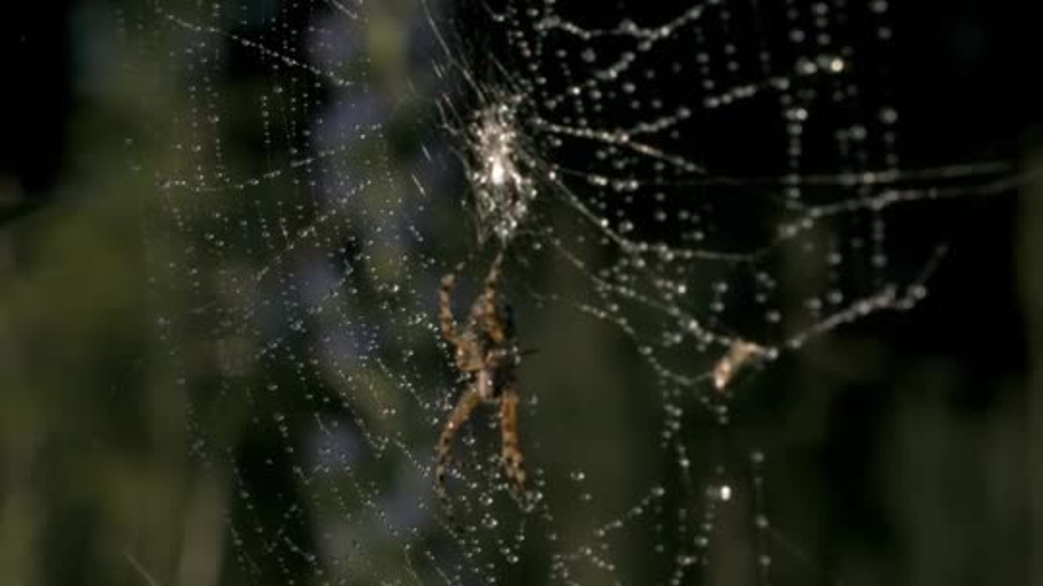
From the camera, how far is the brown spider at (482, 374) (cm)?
16.0

